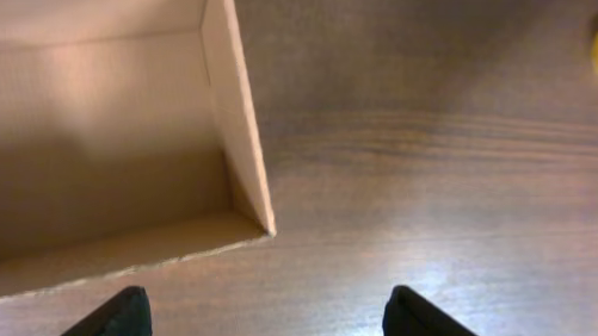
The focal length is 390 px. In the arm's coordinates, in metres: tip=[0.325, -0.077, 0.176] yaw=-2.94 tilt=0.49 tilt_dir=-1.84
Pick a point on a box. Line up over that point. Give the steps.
Box: pixel (78, 172)
Spot straight below the gripper: (216, 219)
Gap right in the image ≈ -0.087 m
Gap up in the image ≈ 0.027 m
Image right, in the arm's axes = (cos(yaw), sin(yaw)) = (cos(-2.94), sin(-2.94)) = (-0.980, -0.200)
Image up, in the arm's axes = (-sin(yaw), cos(yaw)) = (0.200, -0.980)
Move = gap right · image right + gap up · image up = -0.087 · (-0.980, -0.200) + 0.027 · (0.200, -0.980) = (0.091, -0.009) m
Target = tip + move = (0.325, -0.077) + (0.091, -0.009) = (0.416, -0.086) m
Distance to move = √(0.091² + (-0.009)²) = 0.091 m
Lined up before the move (within 0.02 m)? 0.091 ≥ 0.02, so no
